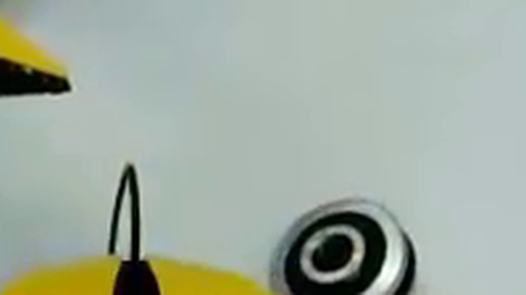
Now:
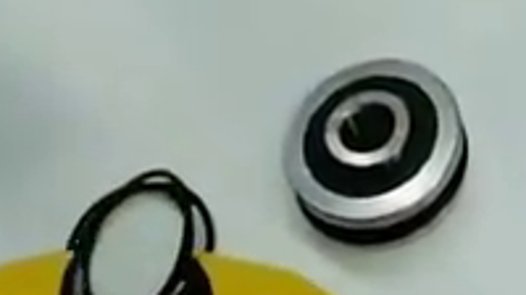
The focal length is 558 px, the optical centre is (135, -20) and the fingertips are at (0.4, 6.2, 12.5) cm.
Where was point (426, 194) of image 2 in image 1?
out of view
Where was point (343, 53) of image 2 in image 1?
[320, 190]
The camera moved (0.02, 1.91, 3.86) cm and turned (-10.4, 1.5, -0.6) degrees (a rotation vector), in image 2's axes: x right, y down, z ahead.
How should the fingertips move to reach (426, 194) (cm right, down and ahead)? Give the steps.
In image 1: out of view, so can't triangulate
Depth by eye ≈ 9.8 cm
Right of the camera ≈ 6.0 cm
Down from the camera ≈ 4.4 cm
From the fingertips = (right, down, depth) - fingertips = (6.0, 4.4, 9.8) - (0.4, 6.2, 12.5) = (5.6, -1.8, -2.7) cm
Between the fingers? no
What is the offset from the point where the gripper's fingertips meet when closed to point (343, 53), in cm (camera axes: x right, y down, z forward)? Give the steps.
In image 1: (320, 190)
Lens distortion: too large to triangulate
Depth by eye ≈ 15.6 cm
Right of the camera ≈ 6.2 cm
Down from the camera ≈ 2.2 cm
From the fingertips = (right, down, depth) - fingertips = (6.2, 2.2, 15.6) - (0.4, 6.2, 12.5) = (5.8, -4.0, 3.1) cm
Between the fingers? no
